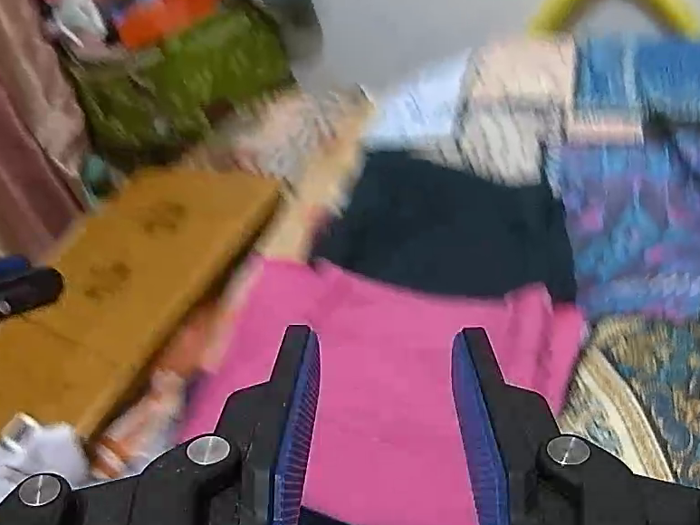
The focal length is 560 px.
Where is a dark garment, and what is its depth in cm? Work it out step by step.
Location: (431, 228)
Opposite edges: (347, 206), (571, 259)
Span in the image = √((571 - 347)² + (259 - 206)²) = 230 px
Physical span ≈ 18.8 cm
Distance = focal length × physical span / span in the image = 560 × 18.8 / 230 = 45.8 cm
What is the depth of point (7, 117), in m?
1.396
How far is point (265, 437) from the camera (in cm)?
8.3
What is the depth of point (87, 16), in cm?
153.5
